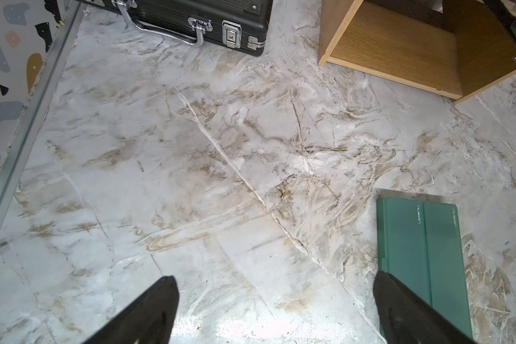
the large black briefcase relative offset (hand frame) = Left: 0.08 m, up: 0.14 m, forward: 0.28 m.
